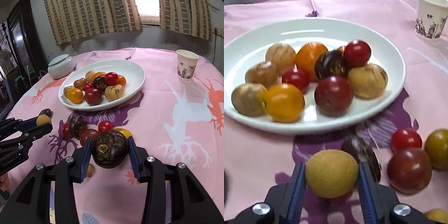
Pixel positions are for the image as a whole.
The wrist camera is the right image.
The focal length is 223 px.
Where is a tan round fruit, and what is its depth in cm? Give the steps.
Position in the image: (332, 173)
Edges: (304, 174), (358, 174)
Size in the image = 358 - 304 = 54 px
Actual size ≈ 2.8 cm
Depth = focal length · actual size / size in the image = 223 · 2.8 / 54 = 11.6 cm
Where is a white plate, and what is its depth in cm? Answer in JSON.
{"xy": [243, 51], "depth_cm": 31.2}
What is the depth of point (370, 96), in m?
0.245
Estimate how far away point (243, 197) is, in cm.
17.1
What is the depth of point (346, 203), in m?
0.174
